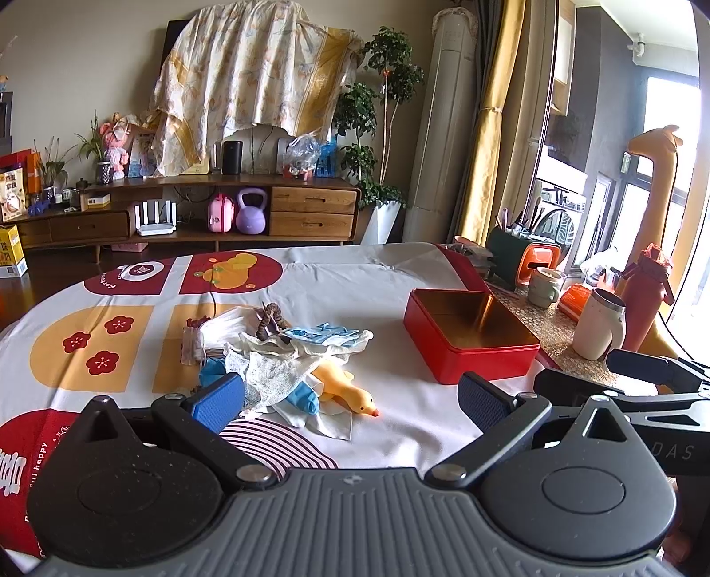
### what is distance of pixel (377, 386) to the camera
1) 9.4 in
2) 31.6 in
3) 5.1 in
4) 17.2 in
4)

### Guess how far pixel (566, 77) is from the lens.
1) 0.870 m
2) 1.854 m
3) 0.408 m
2)

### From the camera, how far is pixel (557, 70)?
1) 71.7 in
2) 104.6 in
1)

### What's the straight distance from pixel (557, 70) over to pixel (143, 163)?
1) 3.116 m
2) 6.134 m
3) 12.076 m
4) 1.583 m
1)

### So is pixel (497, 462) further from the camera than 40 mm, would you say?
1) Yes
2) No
1)

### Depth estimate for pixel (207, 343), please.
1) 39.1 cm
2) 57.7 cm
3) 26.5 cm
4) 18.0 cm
1)

